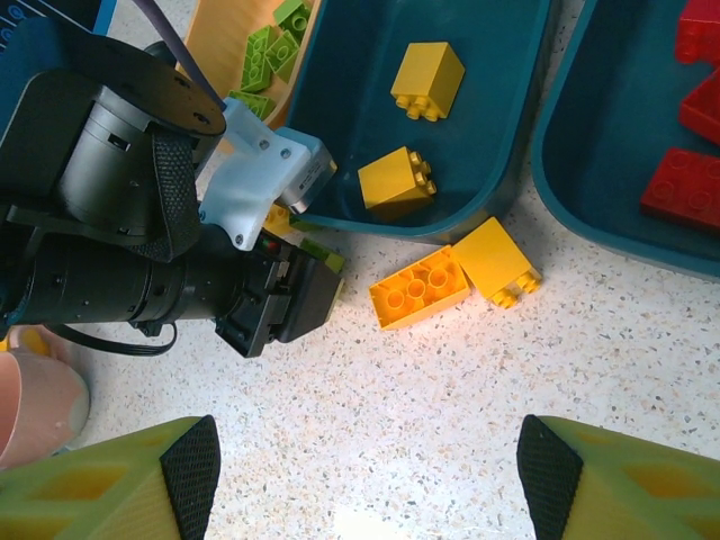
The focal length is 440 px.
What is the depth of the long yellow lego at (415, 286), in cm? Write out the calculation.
True size ≈ 3.4 cm
Edges: (406, 268), (429, 315)
Size in the image = √((429 - 406)² + (315 - 268)²) = 52 px
Distance from the camera = focal length × true size / size in the image = 440 × 3.4 / 52 = 28.8 cm
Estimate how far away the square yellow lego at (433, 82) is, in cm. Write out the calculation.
True size ≈ 4.3 cm
Edges: (399, 69), (457, 91)
Size in the image = √((457 - 399)² + (91 - 69)²) = 62 px
Distance from the camera = focal length × true size / size in the image = 440 × 4.3 / 62 = 30.5 cm
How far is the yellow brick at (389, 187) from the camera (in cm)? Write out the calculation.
True size ≈ 5.0 cm
Edges: (364, 199), (430, 169)
Size in the image = √((430 - 364)² + (199 - 169)²) = 72 px
Distance from the camera = focal length × true size / size in the image = 440 × 5.0 / 72 = 30.6 cm
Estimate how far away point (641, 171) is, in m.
0.24
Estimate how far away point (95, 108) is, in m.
0.14
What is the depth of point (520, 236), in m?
0.27
